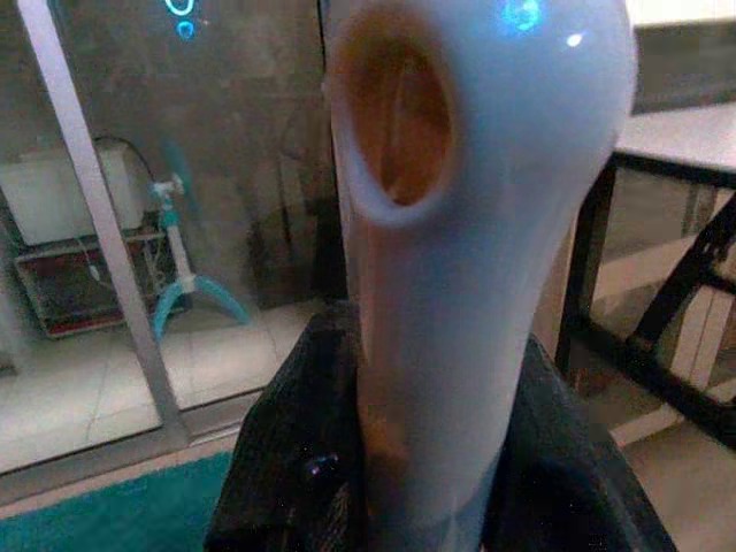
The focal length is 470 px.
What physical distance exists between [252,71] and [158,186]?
27.2 cm

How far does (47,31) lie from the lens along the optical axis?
24.34 inches

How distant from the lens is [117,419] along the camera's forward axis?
1.02m

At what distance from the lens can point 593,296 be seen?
0.52 m

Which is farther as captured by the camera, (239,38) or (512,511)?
(239,38)

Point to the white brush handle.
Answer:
[460,230]

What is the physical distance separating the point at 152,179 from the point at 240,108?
0.21 meters

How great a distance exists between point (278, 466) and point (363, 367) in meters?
0.02

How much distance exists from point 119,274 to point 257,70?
42.6 cm

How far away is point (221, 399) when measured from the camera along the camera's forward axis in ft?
3.15

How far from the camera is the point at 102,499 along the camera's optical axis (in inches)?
33.46

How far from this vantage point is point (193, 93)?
815 mm

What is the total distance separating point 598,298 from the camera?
521 millimetres

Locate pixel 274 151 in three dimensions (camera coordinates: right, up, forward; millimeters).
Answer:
(-186, 241, 883)

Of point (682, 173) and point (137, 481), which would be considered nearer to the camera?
point (682, 173)

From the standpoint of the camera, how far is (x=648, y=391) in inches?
18.11

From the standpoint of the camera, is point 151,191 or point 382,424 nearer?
point 382,424

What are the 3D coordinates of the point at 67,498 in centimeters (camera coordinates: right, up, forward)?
(-56.5, -40.6, 86.0)
